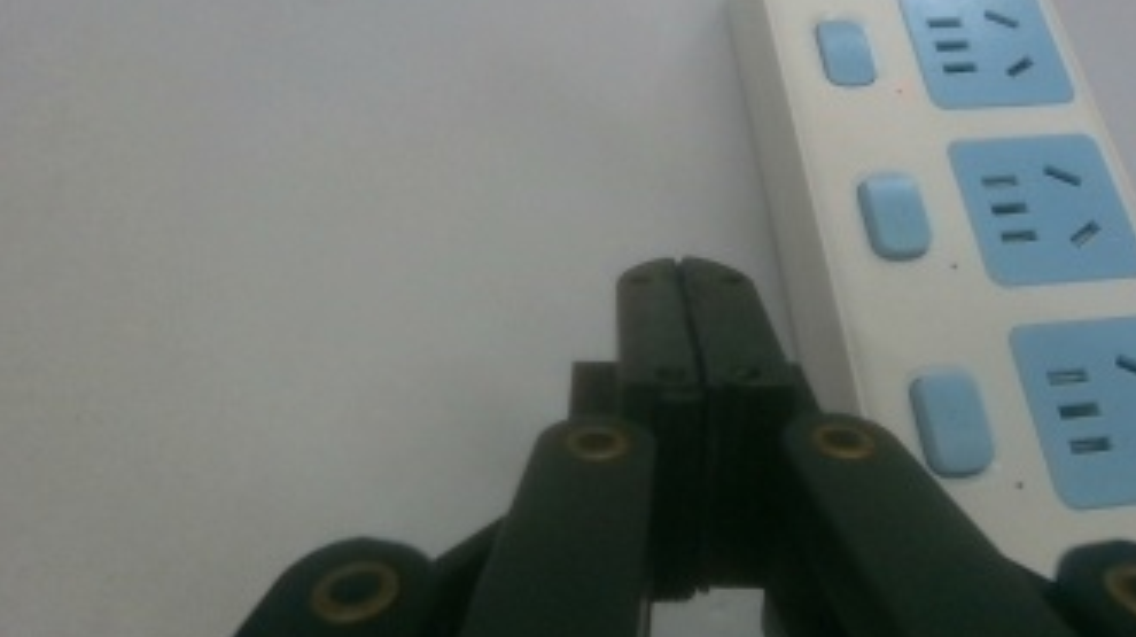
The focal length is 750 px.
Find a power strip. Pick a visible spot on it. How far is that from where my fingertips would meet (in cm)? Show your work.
Where the fingertips would meet: pixel (670, 329), depth ≈ 11.2 cm
Power strip: pixel (996, 332), depth ≈ 14.1 cm
Forward = object depth - fingertip depth = 14.1 - 11.2 = 2.9 cm
Right of the fingertips ≈ 6.4 cm
Down from the fingertips ≈ 0.3 cm
Straight-line distance = sqrt(forward^2 + right^2 + down^2) = sqrt(2.9^2 + 6.4^2 + 0.3^2) = 7.0 cm
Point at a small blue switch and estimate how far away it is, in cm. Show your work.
Location: (948, 411)
Edge pixels: (938, 369), (964, 472)
Apparent size = sqrt((964 - 938)^2 + (472 - 369)^2) = 106 px
True size ≈ 1.8 cm
Depth = focal length * true size / apparent size = 750 * 1.8 / 106 = 12.7 cm
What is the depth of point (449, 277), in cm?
17.1
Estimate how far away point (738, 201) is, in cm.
18.4
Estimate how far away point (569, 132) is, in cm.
18.8
